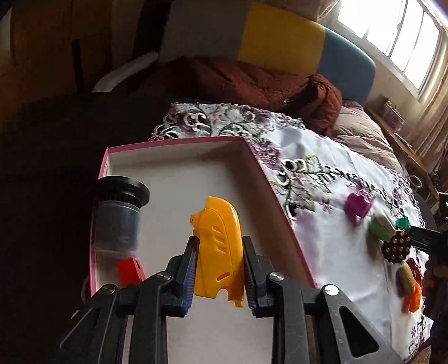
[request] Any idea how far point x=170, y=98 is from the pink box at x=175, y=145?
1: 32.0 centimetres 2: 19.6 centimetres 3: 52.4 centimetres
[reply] 2
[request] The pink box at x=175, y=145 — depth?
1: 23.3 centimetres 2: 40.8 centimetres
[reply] 1
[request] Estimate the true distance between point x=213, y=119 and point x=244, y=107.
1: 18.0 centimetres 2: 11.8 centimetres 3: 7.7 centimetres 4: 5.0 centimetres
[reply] 3
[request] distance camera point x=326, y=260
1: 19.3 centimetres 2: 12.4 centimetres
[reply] 1
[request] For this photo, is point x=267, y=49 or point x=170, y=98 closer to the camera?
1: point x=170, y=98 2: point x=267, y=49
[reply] 1
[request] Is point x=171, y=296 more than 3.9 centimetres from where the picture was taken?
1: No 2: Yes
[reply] 2
